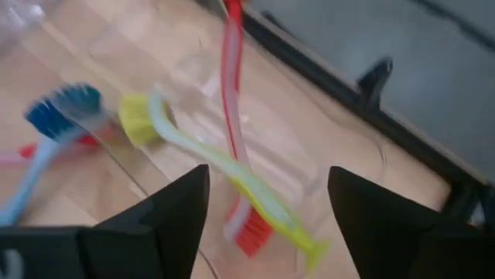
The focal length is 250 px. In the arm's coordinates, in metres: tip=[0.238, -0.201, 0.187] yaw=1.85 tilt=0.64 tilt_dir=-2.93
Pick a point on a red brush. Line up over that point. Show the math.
Red brush: pixel (246, 229)
Spot straight below the gripper: (254, 194)
Offset right in the image: about -0.001 m
Offset up in the image: about -0.031 m
Image right, in the arm's axes = (cos(yaw), sin(yaw)) = (cos(1.85), sin(1.85)) = (-0.276, 0.961)
Image up, in the arm's axes = (-sin(yaw), cos(yaw)) = (-0.961, -0.276)
Move = offset right * image right + offset up * image up = -0.001 * (-0.276, 0.961) + (-0.031) * (-0.961, -0.276) = (0.030, 0.008) m
New position = tip + move = (0.238, -0.201) + (0.030, 0.008) = (0.268, -0.193) m
Distance to move = sqrt(0.030^2 + 0.008^2) = 0.031 m
Already lined up (within 0.02 m)? 0.031 >= 0.02, so no
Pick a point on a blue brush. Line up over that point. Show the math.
Blue brush: pixel (60, 132)
Spot straight below the gripper: (254, 194)
Offset right in the image: about -0.189 m
Offset up in the image: about 0.062 m
Image right, in the arm's axes = (cos(yaw), sin(yaw)) = (cos(1.85), sin(1.85)) = (-0.276, 0.961)
Image up, in the arm's axes = (-sin(yaw), cos(yaw)) = (-0.961, -0.276)
Move = offset right * image right + offset up * image up = -0.189 * (-0.276, 0.961) + 0.062 * (-0.961, -0.276) = (-0.007, -0.199) m
New position = tip + move = (0.238, -0.201) + (-0.007, -0.199) = (0.231, -0.400) m
Distance to move = sqrt((-0.007)^2 + (-0.199)^2) = 0.199 m
Already lined up (within 0.02 m)? 0.199 >= 0.02, so no
